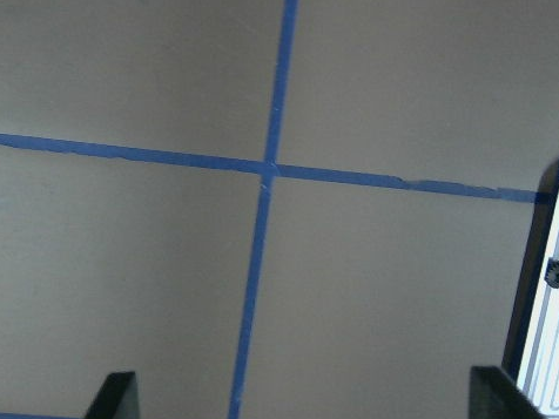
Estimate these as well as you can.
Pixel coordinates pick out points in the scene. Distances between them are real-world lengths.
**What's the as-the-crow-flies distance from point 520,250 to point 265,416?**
25.9 cm

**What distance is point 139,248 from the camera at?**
43.5 cm

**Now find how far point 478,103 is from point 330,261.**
17.0 cm

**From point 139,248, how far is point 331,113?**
18.6 cm

